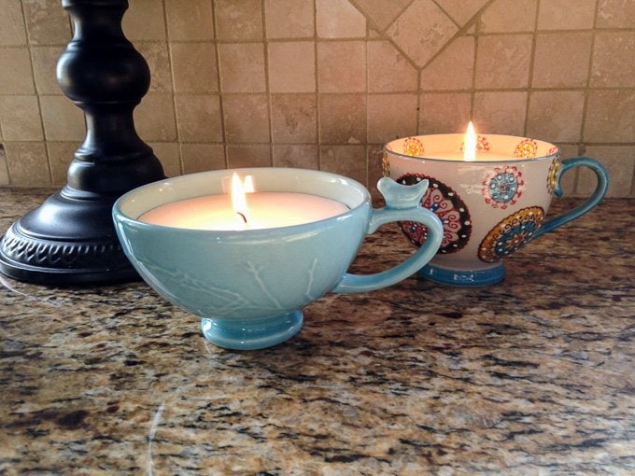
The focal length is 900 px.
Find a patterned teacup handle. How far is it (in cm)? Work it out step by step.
Location: (586, 203)
Edges: (534, 238), (598, 161)
Size in pixels = sqrt((598 - 534)**2 + (238 - 161)**2) = 100 px
Real size ~ 5.8 cm
Depth = focal length * real size / size in pixels = 900 * 5.8 / 100 = 52.2 cm
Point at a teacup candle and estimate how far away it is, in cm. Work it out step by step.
Location: (261, 246)
Edges: (127, 255), (441, 232)
Size in pixels = sqrt((441 - 127)**2 + (255 - 232)**2) = 315 px
Real size ~ 14.9 cm
Depth = focal length * real size / size in pixels = 900 * 14.9 / 315 = 42.6 cm
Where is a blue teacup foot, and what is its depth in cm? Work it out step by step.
Location: (251, 331)
Edges: (203, 334), (301, 327)
Size in pixels = sqrt((301 - 203)**2 + (334 - 327)**2) = 98 px
Real size ~ 4.9 cm
Depth = focal length * real size / size in pixels = 900 * 4.9 / 98 = 45.0 cm
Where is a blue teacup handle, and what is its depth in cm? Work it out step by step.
Location: (398, 212)
Edges: (371, 290), (425, 180)
Size in pixels = sqrt((425 - 371)**2 + (290 - 180)**2) = 123 px
Real size ~ 6.1 cm
Depth = focal length * real size / size in pixels = 900 * 6.1 / 123 = 44.6 cm
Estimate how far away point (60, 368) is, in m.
0.44
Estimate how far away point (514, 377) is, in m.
0.42
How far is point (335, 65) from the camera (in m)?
0.68
